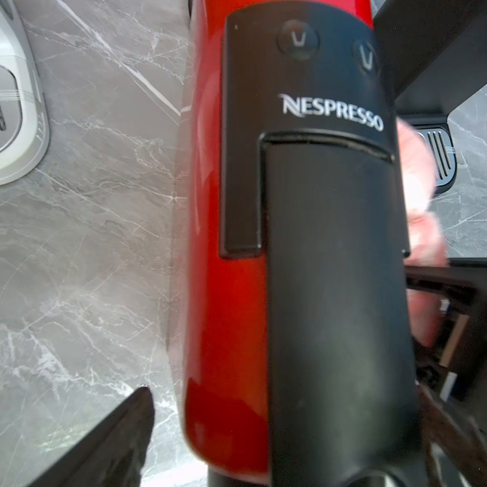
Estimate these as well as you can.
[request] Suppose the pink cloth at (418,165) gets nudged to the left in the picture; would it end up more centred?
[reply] Yes.
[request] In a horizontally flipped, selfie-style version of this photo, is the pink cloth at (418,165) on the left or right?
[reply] Left.
